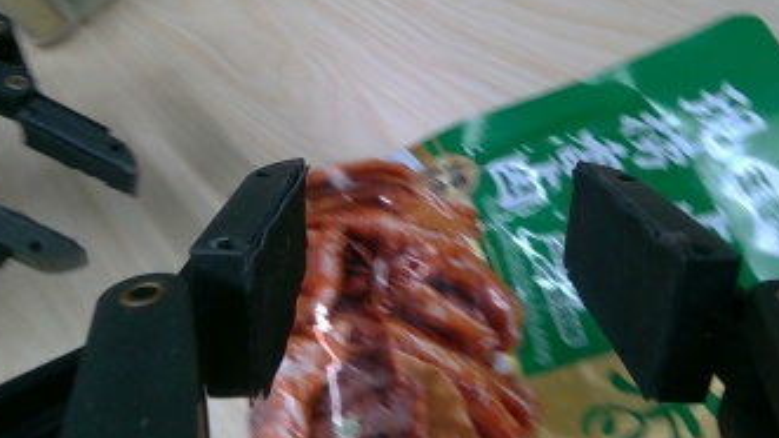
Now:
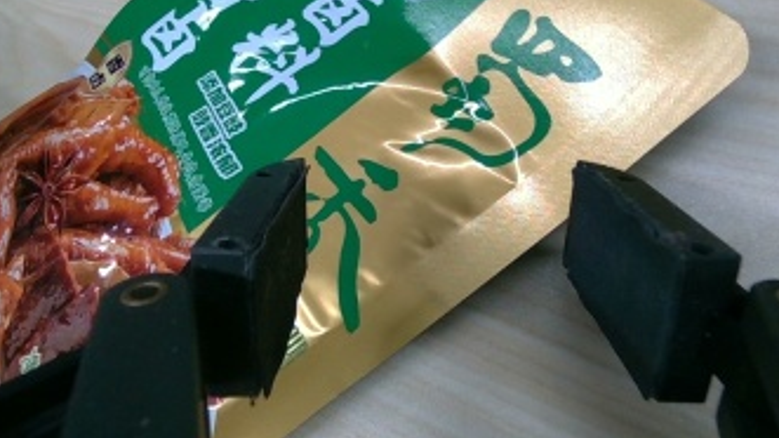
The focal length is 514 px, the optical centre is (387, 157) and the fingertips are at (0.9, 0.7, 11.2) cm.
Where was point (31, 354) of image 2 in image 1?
[350, 421]
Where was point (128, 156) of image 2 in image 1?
[467, 277]
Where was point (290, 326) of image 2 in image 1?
out of view
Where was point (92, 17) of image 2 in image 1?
[415, 110]
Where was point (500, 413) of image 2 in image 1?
out of view
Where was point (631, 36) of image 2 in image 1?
out of view
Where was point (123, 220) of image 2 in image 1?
[459, 337]
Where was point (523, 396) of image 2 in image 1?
out of view
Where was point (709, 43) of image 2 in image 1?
out of view
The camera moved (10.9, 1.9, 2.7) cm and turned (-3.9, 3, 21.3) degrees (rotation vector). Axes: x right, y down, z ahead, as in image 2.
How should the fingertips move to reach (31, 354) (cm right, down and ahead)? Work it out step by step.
Match in image 1: (350, 421)
Lens distortion: small
With the camera's turn undone = (350, 421) rotated by (3.9, -3, -21.3) degrees = (414, 379)
Disparity in x = 414 − 31 = 383 px
Pixels from centre = 414 − 387 = 27 px
Depth = (focal length × move right − pixels from centre × move ahead) / disparity = (514 × 10.9 − 27 × 2.7) / 383 = (5602.6 − 72.9) / 383 = 5529.7 / 383 = 14.4 cm
Right of the camera ≈ -10.1 cm
Down from the camera ≈ 5.6 cm
From the fingertips = (right, down, depth) − fingertips = (-10.1, 5.6, 14.4) − (0.9, 0.7, 11.2) = (-11.0, 4.9, 3.2) cm
Between the fingers? no
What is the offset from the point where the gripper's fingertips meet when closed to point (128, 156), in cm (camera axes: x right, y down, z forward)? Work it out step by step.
Match in image 1: (467, 277)
Lens distortion: small
With the camera's turn undone = (467, 277) rotated by (3.9, -3, -21.3) degrees = (470, 209)
Disparity in x = 470 − 128 = 342 px
Pixels from centre = 470 − 387 = 83 px
Depth = (focal length × move right − pixels from centre × move ahead) / disparity = (514 × 10.9 − 83 × 2.7) / 342 = (5602.6 − 224.1) / 342 = 5378.5 / 342 = 15.7 cm
Right of the camera = (x − centre x) × depth / focal length = (128 − 387) × 15.7 / 514 = -7.9 cm
Down from the camera = (y − centre y) × depth / focal length = (156 − 157) × 15.7 / 514 = 0.0 cm
From the fingertips = (right, down, depth) − fingertips = (-7.9, 0.0, 15.7) − (0.9, 0.7, 11.2) = (-8.8, -0.7, 4.5) cm
Between the fingers? no
